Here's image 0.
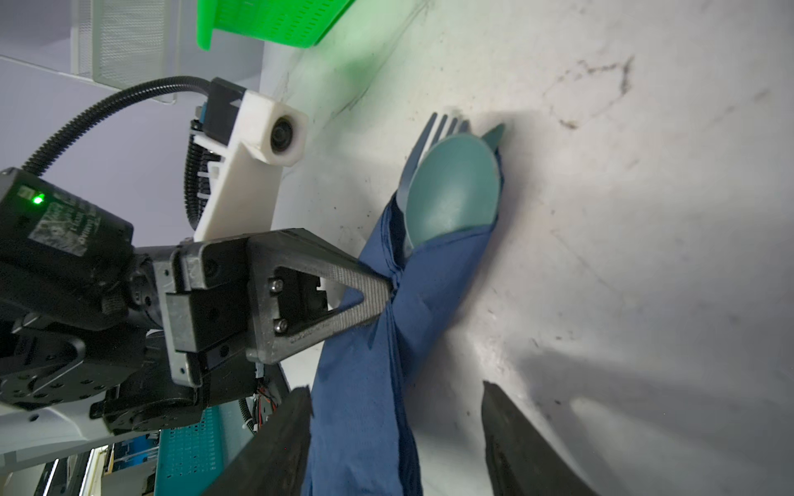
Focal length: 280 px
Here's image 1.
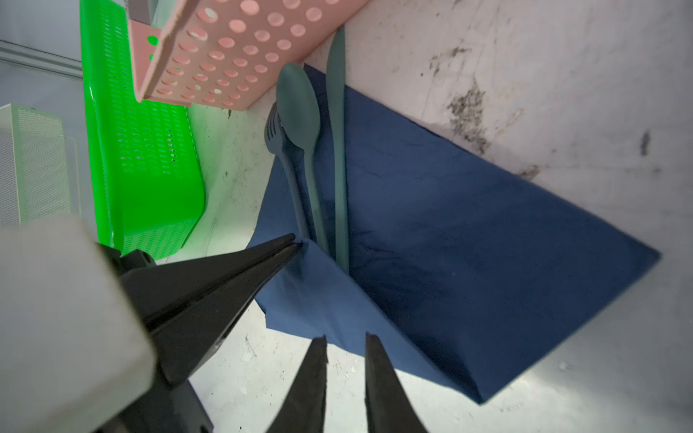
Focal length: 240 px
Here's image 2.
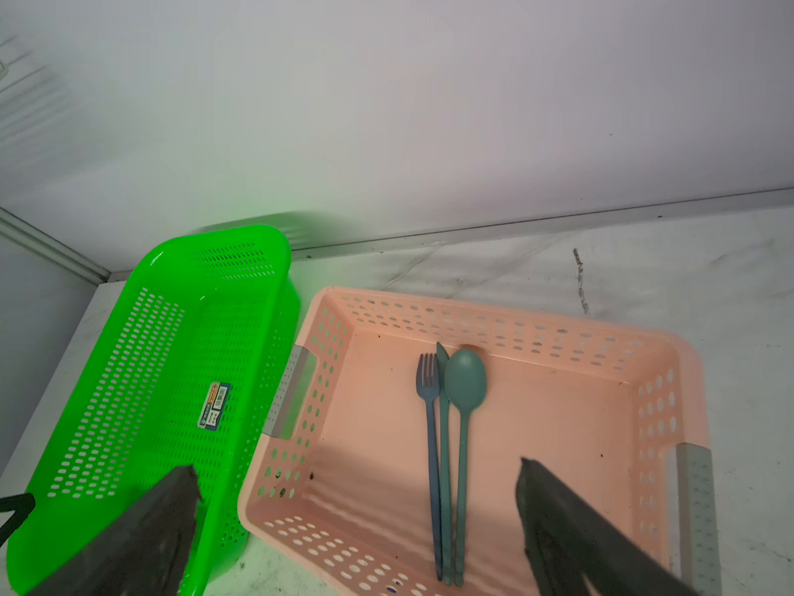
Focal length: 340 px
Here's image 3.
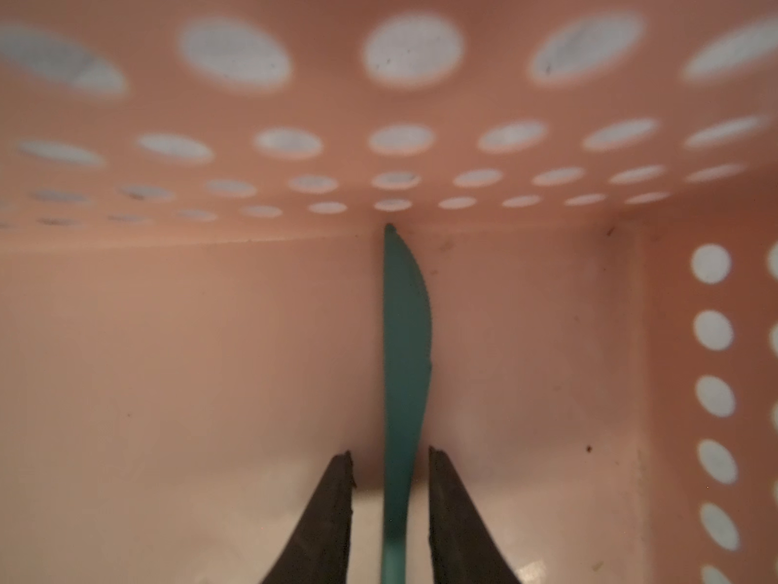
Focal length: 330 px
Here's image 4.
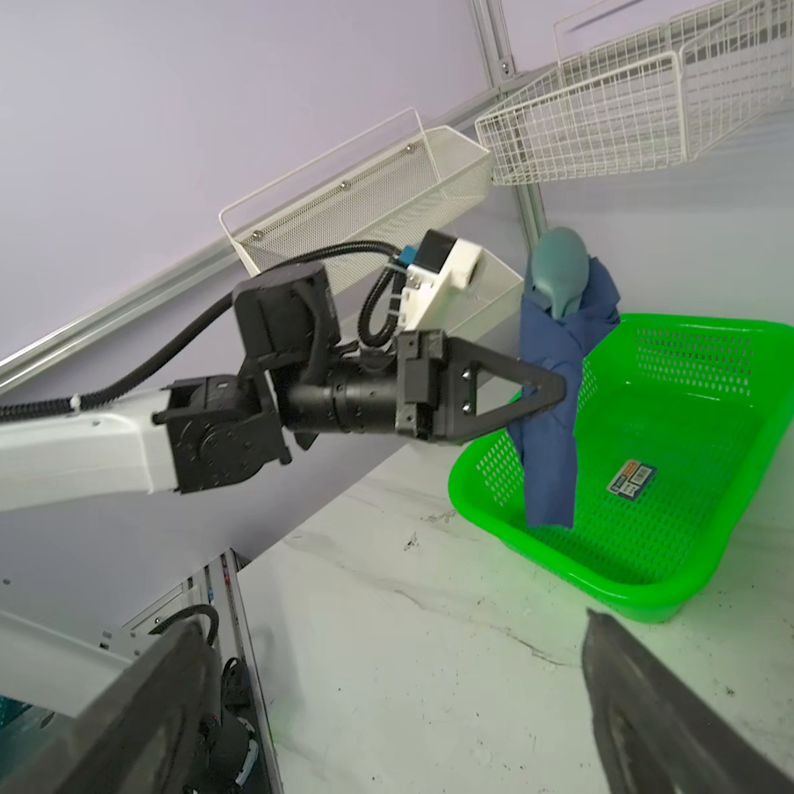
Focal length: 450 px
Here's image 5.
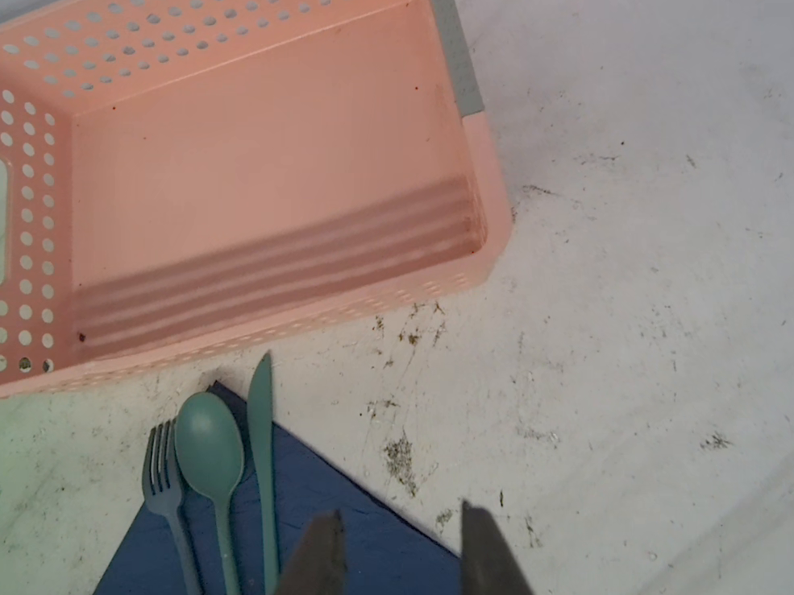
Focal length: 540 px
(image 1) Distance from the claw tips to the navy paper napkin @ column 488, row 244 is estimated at 7.4 cm.
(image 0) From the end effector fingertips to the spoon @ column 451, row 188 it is 7.5 cm.
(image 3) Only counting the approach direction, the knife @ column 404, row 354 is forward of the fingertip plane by 0.9 cm.
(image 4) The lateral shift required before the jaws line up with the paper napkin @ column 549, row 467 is 10.6 cm to the right.
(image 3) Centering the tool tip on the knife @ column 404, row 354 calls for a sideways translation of 0.6 cm to the right.
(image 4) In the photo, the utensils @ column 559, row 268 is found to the right of the gripper.
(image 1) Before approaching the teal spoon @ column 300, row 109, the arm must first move 2.6 cm to the left and 7.0 cm up.
